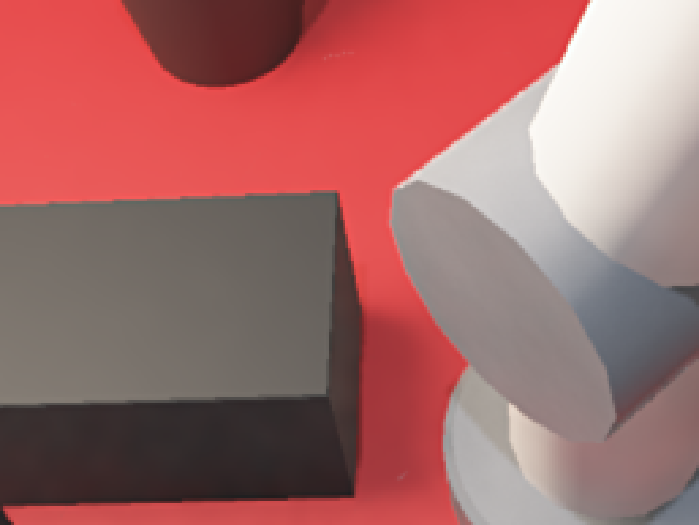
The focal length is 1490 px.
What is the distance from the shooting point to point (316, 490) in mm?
616

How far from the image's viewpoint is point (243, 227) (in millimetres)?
600

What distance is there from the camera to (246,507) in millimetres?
624

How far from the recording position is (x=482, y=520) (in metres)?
0.571

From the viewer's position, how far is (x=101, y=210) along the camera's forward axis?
613mm
